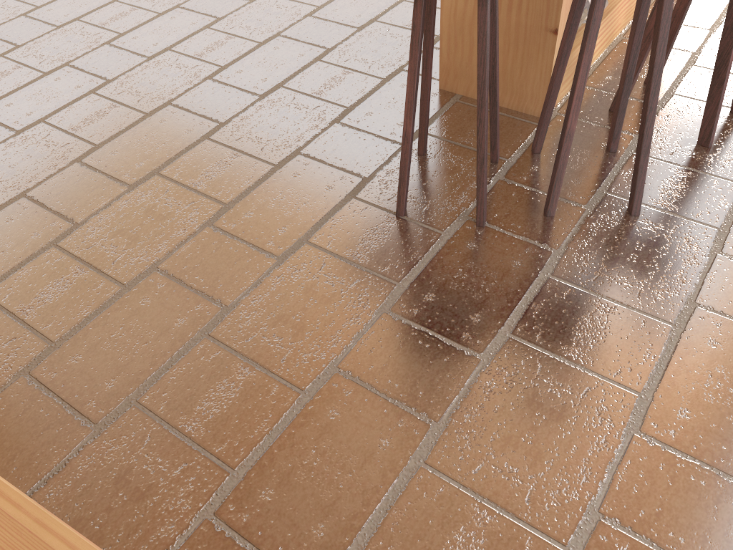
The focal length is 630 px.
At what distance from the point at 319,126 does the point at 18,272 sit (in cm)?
137

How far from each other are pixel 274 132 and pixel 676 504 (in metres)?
2.13

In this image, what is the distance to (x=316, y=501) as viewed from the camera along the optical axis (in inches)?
64.8

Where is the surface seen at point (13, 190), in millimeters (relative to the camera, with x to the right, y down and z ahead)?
(-1491, -355, 2679)

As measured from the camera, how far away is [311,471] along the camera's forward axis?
67.1 inches

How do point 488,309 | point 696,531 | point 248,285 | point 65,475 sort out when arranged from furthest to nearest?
point 248,285 → point 488,309 → point 65,475 → point 696,531

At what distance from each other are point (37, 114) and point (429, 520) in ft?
8.90

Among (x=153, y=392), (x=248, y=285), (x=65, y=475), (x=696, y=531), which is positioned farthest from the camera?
(x=248, y=285)

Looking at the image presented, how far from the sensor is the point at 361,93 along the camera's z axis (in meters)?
3.05

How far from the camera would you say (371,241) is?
232 centimetres

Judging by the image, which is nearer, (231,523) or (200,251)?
(231,523)

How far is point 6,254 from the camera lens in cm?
240

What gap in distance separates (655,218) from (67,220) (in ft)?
7.37

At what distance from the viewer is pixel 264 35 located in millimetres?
3547

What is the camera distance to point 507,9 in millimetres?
2581

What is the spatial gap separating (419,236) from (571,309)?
1.96ft

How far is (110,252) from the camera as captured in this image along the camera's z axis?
93.3 inches

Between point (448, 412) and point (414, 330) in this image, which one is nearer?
point (448, 412)

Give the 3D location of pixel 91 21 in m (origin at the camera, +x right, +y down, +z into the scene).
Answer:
(-1.66, -1.53, 3.83)

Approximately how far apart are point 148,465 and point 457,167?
1.61 meters

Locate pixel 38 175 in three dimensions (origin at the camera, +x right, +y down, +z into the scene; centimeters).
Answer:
(-142, -43, 275)

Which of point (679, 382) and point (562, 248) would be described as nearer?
point (679, 382)

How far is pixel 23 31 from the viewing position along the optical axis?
3.79 meters
